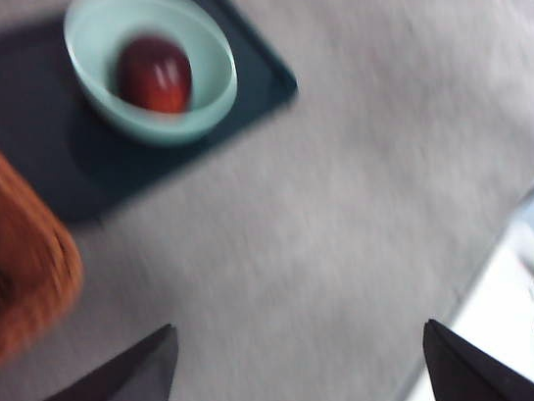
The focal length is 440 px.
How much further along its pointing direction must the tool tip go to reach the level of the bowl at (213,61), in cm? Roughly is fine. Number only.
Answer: 31
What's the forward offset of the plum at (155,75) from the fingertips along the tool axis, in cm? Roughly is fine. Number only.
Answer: 25
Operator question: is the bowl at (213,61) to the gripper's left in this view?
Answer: yes
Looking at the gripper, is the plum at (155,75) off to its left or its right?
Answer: left
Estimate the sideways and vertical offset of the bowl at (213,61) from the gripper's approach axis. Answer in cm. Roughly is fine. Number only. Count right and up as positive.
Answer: [-8, 7]
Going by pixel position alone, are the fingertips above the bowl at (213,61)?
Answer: no
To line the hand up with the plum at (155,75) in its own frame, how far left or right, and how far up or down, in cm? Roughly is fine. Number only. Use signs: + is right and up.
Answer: [-11, 6]
